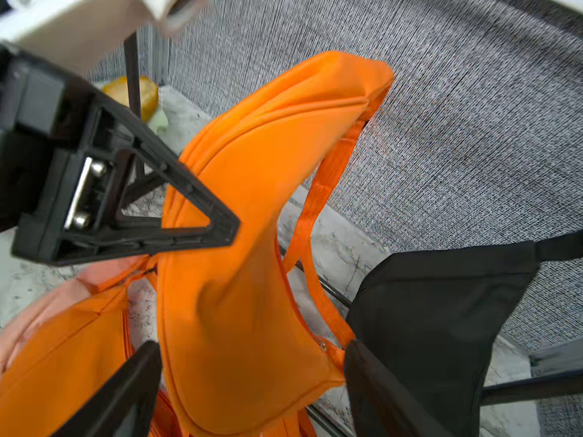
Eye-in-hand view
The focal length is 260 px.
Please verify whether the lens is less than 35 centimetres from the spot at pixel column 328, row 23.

No

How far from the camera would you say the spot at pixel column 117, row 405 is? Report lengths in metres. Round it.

0.06 metres

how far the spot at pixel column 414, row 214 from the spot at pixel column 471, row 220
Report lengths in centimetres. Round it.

10 centimetres

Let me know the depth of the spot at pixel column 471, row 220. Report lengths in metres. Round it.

0.60 metres

